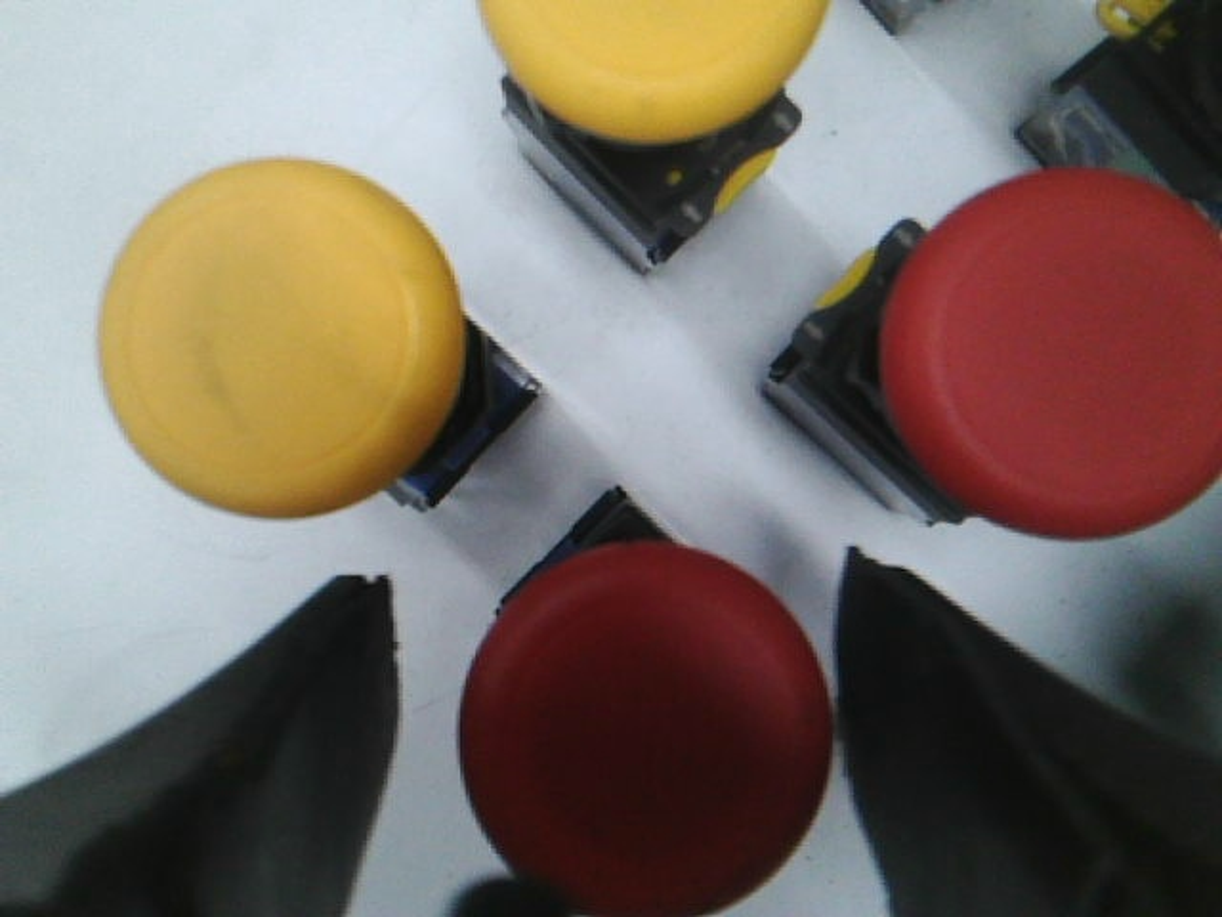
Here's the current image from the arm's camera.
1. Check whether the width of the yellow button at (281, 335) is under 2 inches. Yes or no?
yes
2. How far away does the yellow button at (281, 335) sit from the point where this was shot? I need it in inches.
The picture puts the yellow button at (281, 335) at a depth of 3.8 inches.
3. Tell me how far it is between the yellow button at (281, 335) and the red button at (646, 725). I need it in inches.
The 3D distance between the yellow button at (281, 335) and the red button at (646, 725) comes to 2.1 inches.
